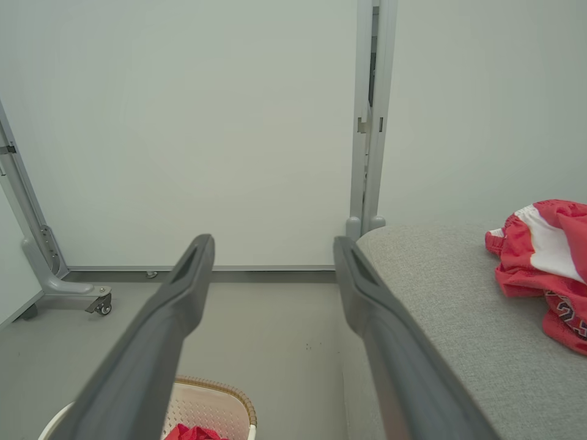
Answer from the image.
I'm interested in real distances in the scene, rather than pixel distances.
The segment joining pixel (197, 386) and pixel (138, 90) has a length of 69.2 centimeters.
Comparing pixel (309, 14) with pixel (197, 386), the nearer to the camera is pixel (197, 386).
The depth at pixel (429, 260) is 43.5 centimeters.
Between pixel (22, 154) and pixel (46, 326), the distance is 51.3 centimeters.
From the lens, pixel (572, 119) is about 73.2 centimeters away.
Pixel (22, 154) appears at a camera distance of 78.5 centimeters.
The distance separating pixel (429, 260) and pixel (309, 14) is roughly 57.6 centimeters.
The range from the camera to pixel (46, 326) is 80.0 centimeters.
